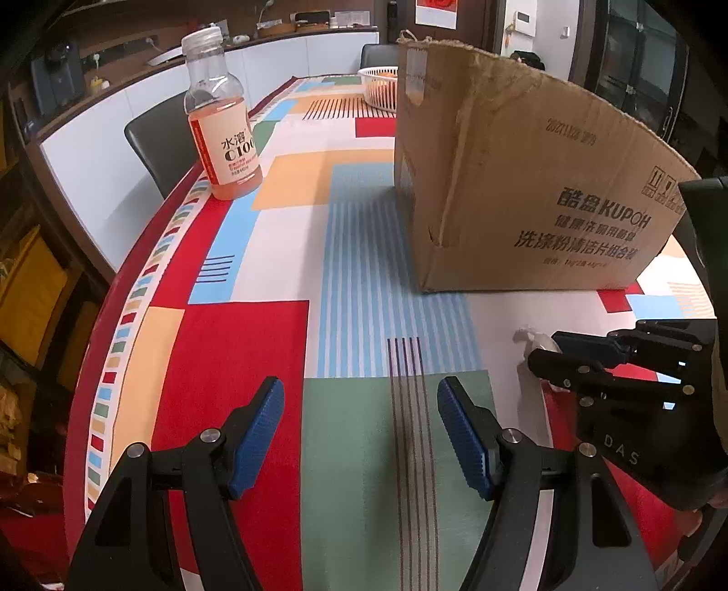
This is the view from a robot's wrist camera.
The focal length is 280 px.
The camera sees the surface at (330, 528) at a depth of 4.3 inches.
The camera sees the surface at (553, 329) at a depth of 6.6 inches.
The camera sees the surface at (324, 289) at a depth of 7.5 inches.
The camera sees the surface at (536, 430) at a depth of 5.2 inches.
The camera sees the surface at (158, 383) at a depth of 5.8 inches.
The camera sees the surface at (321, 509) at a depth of 4.5 inches.
